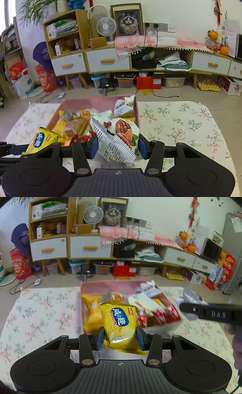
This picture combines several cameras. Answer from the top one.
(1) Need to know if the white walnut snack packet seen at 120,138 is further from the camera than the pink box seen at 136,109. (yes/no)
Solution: No.
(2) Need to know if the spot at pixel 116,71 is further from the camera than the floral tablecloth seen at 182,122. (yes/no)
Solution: Yes.
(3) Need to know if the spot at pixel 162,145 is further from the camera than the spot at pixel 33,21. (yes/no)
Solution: No.
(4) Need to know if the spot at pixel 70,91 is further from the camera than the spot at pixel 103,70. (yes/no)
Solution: Yes.
